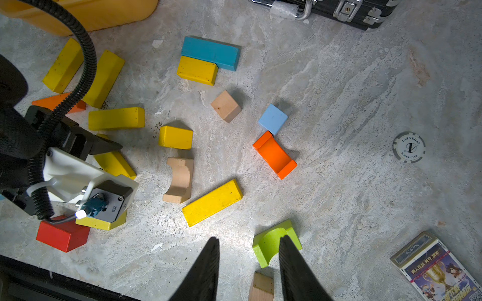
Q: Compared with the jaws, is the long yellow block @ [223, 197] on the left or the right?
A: Left
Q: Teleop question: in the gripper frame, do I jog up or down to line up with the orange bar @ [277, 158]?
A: Down
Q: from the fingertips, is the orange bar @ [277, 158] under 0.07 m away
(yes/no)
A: No
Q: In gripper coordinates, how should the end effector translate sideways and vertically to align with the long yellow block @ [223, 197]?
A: 0.032 m to the left; 0.083 m down
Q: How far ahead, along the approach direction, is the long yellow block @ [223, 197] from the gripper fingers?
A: 0.132 m
